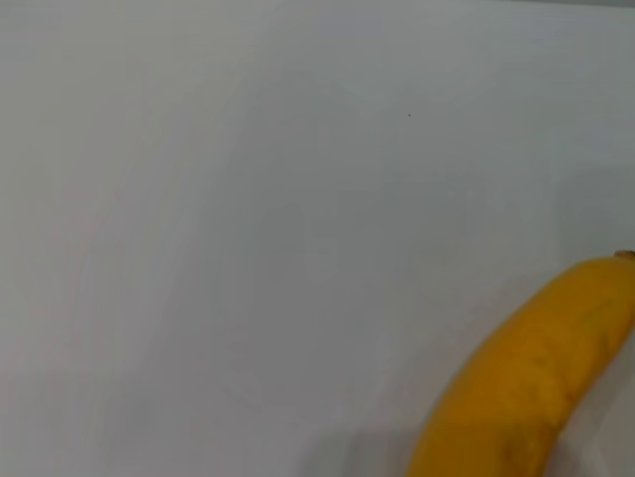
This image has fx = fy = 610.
Q1. What is the depth value of the spot at (x=234, y=88)? Reply in plain English.
A1. The camera is 359 mm from the spot at (x=234, y=88).

Q2. Is the spot at (x=482, y=428) or is the spot at (x=559, y=217) the farther one from the camera? Reply in plain English.
A2. The spot at (x=559, y=217) is more distant.

Q3. Who's closer to the camera, the spot at (x=28, y=454) or the spot at (x=612, y=41)? Reply in plain English.
A3. The nearer one is the spot at (x=28, y=454).

